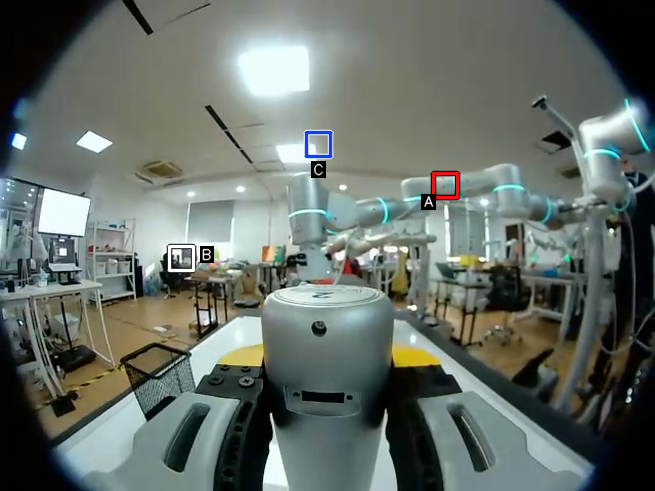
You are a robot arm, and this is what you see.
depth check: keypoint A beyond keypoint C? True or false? false
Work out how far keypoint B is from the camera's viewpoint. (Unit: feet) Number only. 15.1
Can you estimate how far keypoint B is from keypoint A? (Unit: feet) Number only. 19.1
